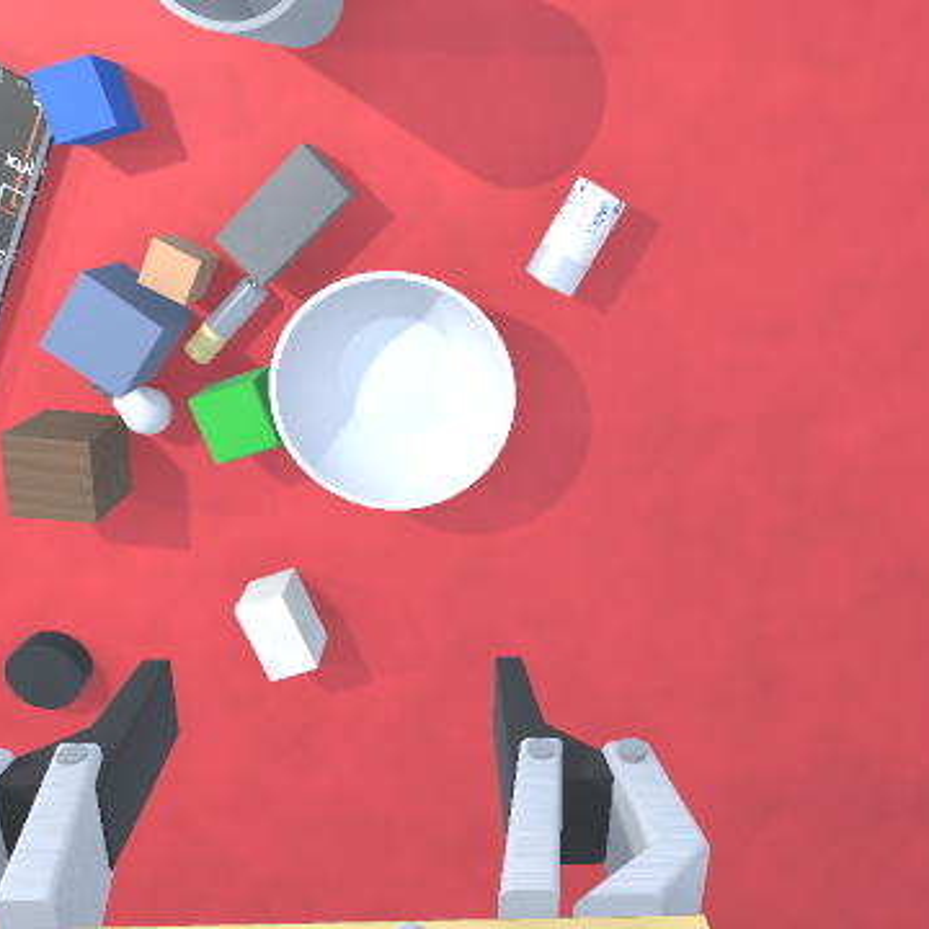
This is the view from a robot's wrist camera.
* **sideways alignment to the battery seen at (x=225, y=321):** 3.3 inches left
* **jaw alignment to the block seen at (x=285, y=215):** 1.9 inches left, then 3.4 inches up
* **the block seen at (x=236, y=416) left or right of hand:** left
